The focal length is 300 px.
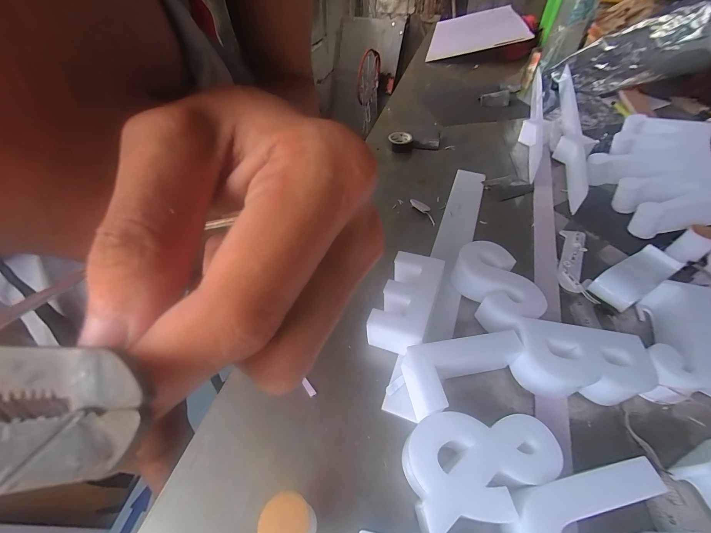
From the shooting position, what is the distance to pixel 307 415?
0.277 meters

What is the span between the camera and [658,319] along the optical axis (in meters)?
0.346

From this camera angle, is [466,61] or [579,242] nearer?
[579,242]

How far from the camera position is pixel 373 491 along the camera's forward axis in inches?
9.54

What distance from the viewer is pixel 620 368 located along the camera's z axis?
0.878 feet

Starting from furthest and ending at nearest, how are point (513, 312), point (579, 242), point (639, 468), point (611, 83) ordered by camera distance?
point (611, 83)
point (579, 242)
point (513, 312)
point (639, 468)

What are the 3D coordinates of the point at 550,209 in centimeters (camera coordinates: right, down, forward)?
(32.6, -9.6, 50.0)

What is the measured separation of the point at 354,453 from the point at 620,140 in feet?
2.439

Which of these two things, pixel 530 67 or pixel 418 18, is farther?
pixel 418 18

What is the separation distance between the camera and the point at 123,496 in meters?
0.777

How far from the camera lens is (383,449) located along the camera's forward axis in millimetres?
261

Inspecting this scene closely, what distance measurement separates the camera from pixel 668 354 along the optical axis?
0.278 metres

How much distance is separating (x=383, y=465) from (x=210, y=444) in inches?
5.90

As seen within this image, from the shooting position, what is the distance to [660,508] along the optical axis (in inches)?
9.26

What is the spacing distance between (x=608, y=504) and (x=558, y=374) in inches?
3.53

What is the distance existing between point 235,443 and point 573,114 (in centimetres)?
85.9

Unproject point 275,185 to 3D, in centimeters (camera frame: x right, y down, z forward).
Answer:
(-1.7, -1.7, 6.5)

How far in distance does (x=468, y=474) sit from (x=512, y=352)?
4.80 inches

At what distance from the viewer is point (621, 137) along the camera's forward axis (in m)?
0.603

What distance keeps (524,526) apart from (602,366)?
0.155 metres

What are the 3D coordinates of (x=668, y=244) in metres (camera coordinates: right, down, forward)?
(0.465, -0.033, 0.446)

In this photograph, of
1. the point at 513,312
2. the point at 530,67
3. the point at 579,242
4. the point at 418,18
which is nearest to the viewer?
the point at 513,312
